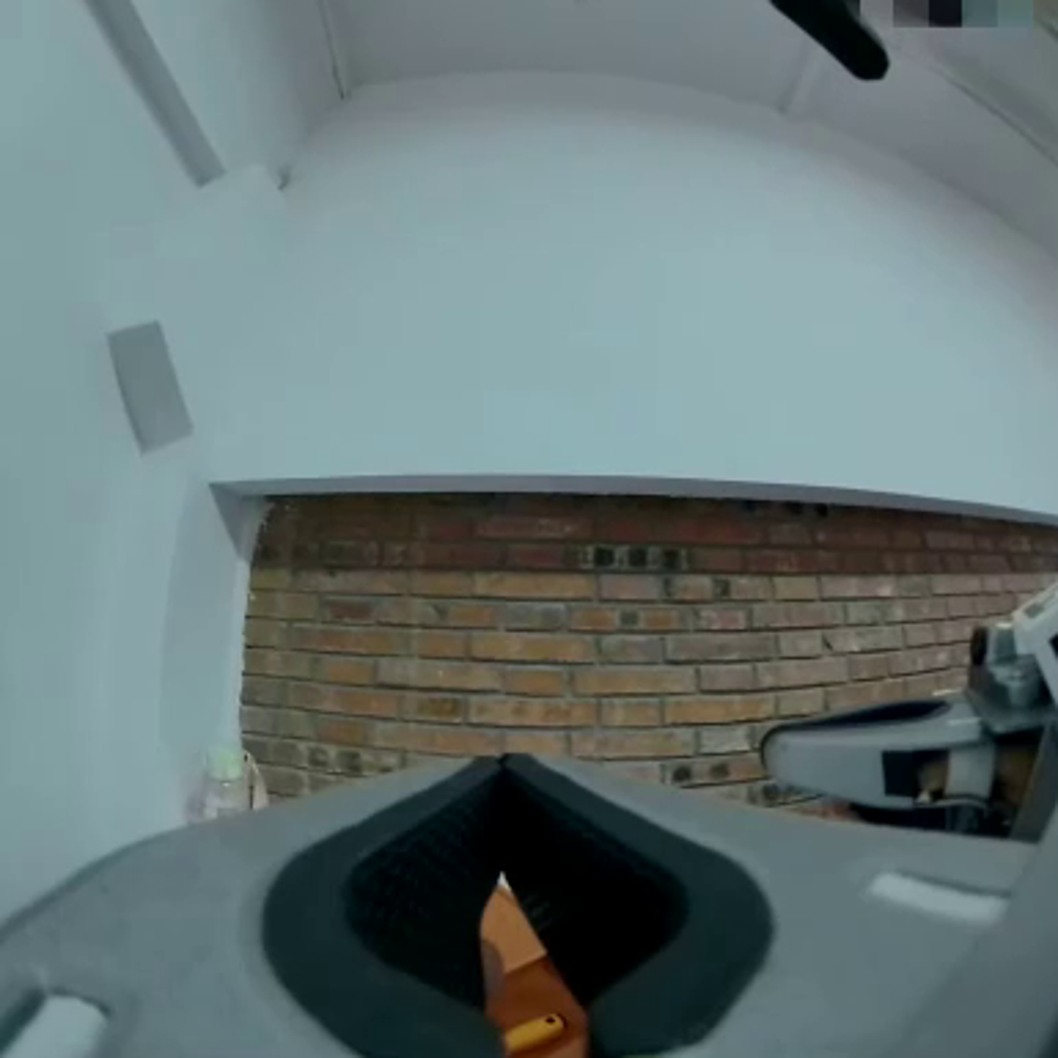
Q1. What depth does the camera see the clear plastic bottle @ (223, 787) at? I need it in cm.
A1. Approximately 57.6 cm.

